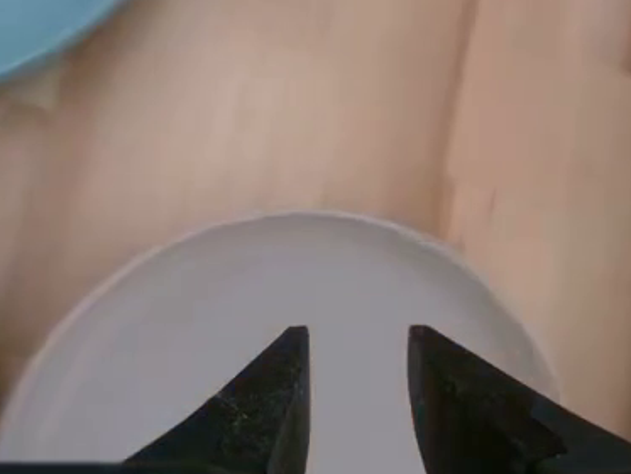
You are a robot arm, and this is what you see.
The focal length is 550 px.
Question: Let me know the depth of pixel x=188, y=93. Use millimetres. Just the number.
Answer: 189

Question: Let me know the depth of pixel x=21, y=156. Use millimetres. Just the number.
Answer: 175

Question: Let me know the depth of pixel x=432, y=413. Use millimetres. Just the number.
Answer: 89

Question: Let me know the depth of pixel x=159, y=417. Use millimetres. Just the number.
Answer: 175

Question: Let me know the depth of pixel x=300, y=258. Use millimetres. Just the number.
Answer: 191

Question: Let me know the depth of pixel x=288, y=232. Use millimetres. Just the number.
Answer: 191

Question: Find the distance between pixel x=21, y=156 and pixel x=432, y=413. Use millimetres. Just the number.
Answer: 153

